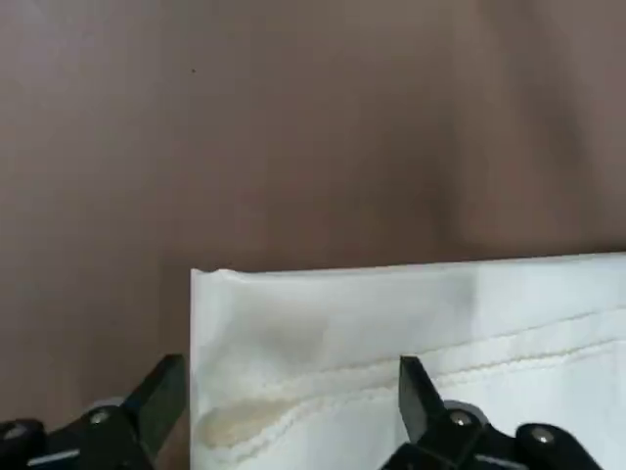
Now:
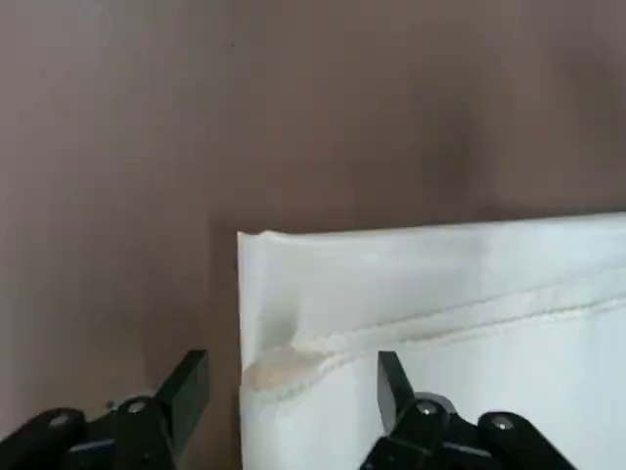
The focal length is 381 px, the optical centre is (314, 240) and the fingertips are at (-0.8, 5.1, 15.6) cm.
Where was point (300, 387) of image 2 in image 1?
[262, 441]
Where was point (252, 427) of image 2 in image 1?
out of view
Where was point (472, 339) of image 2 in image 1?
[450, 385]
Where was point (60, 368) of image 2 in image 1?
out of view
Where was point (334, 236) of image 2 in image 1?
[299, 276]
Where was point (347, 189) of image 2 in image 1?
[312, 226]
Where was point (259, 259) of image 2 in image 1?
[214, 298]
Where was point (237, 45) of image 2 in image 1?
[198, 72]
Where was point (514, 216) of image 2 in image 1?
[485, 255]
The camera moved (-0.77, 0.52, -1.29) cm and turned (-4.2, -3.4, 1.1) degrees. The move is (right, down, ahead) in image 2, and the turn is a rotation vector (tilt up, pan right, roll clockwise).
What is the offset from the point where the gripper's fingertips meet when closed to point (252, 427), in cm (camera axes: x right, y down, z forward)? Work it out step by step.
Same point in image 1: out of view, so can't triangulate
Depth by eye ~ 18.2 cm
Right of the camera = (x - centre x) * depth / focal length = (252 - 314) * 18.2 / 381 = -3.0 cm
Down from the camera = (y - centre y) * depth / focal length = (427 - 240) * 18.2 / 381 = 8.9 cm
Offset = (right, down, depth) - fingertips = (-3.0, 8.9, 18.2) - (-0.8, 5.1, 15.6) = (-2.2, 3.8, 2.6) cm
Would the fingertips close on that exact spot? no
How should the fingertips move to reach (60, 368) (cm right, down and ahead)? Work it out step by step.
Same point in image 1: out of view, so can't triangulate
Depth by eye ~ 16.7 cm
Right of the camera ~ -11.3 cm
Down from the camera ~ 5.7 cm
Offset = (right, down, depth) - fingertips = (-11.3, 5.7, 16.7) - (-0.8, 5.1, 15.6) = (-10.5, 0.6, 1.1) cm
Would the fingertips close on that exact spot? no
